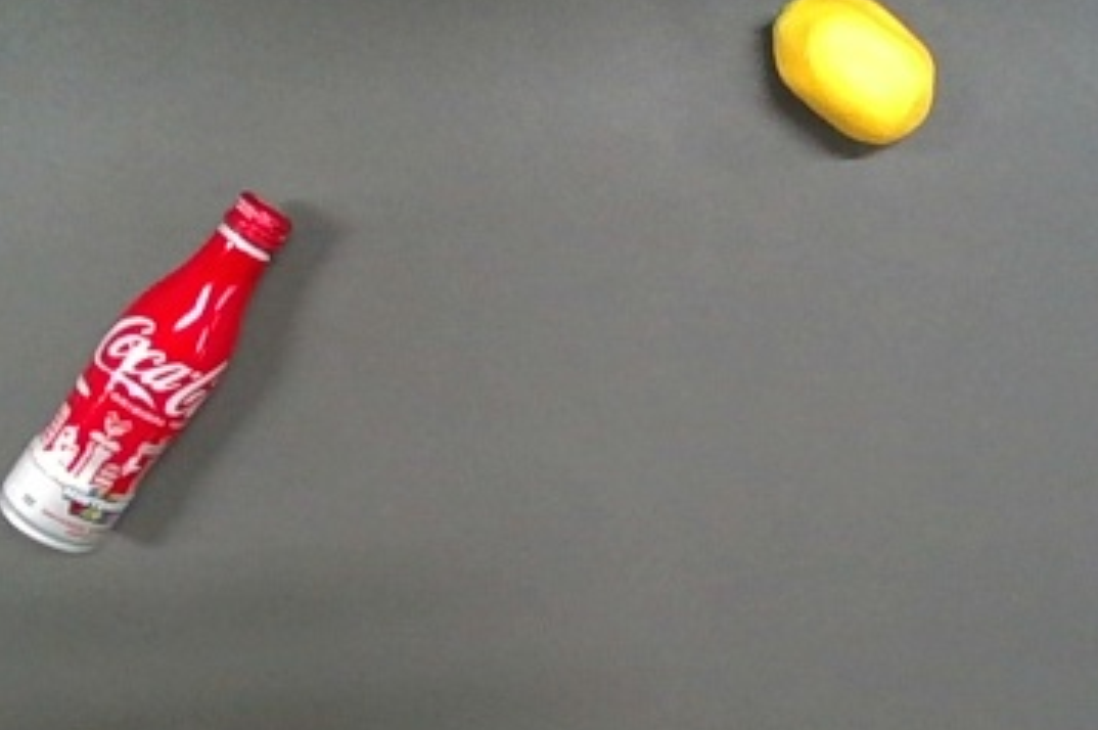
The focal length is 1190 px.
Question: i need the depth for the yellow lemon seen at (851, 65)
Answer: ~20.8 in.

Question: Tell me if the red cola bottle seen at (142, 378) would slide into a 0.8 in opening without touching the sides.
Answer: Nope.

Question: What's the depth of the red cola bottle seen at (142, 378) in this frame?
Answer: ~20.7 in.

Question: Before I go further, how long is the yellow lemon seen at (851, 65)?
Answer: ~3.2 in.

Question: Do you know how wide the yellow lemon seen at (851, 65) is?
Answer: ~2.2 in.

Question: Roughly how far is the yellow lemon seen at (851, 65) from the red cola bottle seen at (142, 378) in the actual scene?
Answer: ~13.6 in.

